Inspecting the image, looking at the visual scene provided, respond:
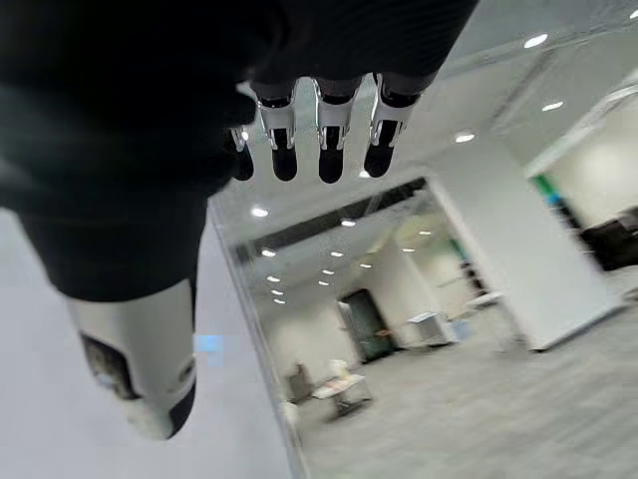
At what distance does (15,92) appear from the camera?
1.84 inches

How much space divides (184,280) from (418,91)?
10.2 cm

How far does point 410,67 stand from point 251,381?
2.035 ft

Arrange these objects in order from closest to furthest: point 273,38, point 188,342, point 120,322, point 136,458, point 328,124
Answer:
1. point 273,38
2. point 120,322
3. point 188,342
4. point 328,124
5. point 136,458

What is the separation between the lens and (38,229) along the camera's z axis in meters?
0.069

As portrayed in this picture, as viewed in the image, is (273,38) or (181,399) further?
(181,399)

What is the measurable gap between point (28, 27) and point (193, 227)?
5.1cm

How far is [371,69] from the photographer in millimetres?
84

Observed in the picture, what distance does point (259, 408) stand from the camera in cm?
59.5

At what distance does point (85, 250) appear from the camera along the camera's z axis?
7.1cm

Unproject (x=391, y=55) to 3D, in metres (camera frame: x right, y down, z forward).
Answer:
(0.023, -0.051, 0.079)

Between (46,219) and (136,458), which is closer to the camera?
(46,219)

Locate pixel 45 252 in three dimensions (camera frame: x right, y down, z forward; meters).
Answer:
(-0.059, -0.001, 0.072)

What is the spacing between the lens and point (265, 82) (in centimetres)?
8.9

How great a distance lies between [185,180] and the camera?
0.064 meters

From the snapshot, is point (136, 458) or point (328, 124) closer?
point (328, 124)

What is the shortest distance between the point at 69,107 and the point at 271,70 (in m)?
0.048

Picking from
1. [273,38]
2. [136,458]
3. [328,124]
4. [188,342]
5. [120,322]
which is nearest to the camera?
[273,38]

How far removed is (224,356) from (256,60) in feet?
2.068

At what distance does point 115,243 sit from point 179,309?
30 mm

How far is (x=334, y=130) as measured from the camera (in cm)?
16.6

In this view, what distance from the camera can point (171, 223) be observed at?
79 millimetres

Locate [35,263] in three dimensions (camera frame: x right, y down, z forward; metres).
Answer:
(-0.536, 0.016, 0.629)
